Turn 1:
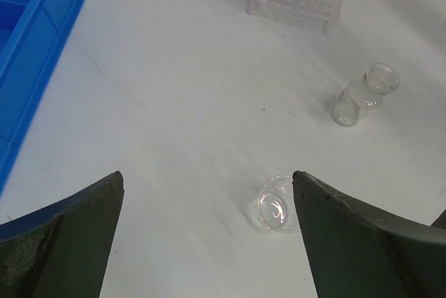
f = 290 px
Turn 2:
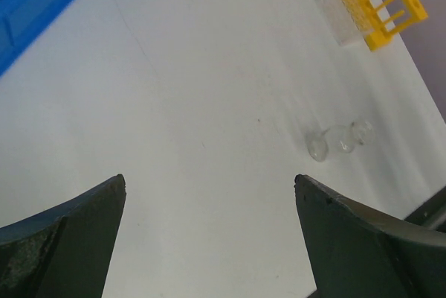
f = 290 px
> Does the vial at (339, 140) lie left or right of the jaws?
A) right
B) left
A
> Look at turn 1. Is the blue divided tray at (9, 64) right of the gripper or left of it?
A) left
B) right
A
